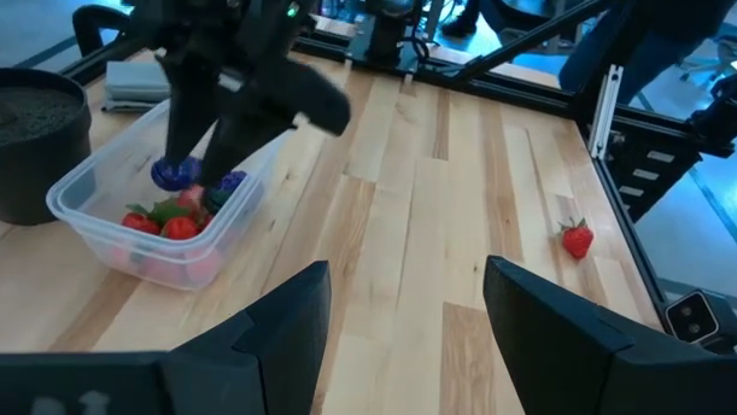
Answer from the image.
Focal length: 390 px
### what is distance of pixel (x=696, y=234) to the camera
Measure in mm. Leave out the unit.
2056

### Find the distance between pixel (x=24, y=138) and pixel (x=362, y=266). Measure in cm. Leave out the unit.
30.3

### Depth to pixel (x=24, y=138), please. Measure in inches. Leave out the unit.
12.3

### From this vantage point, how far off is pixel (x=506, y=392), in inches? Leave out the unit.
12.6

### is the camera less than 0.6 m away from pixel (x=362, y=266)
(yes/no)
yes

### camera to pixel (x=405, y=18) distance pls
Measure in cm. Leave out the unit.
63.1

